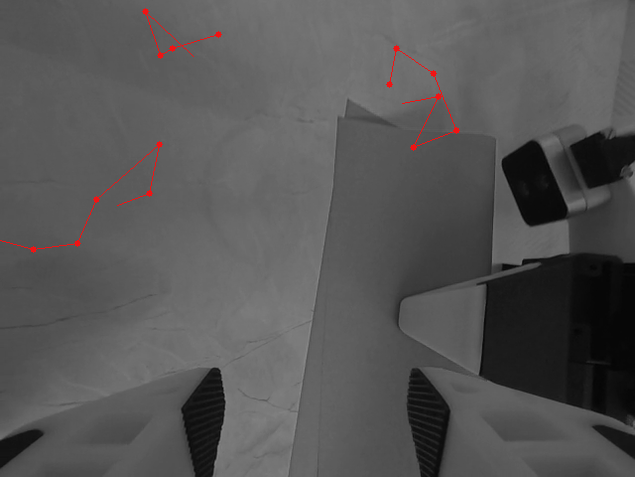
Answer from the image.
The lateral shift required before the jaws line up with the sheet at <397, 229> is 3.9 cm right.
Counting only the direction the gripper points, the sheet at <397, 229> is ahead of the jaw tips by 9.7 cm.
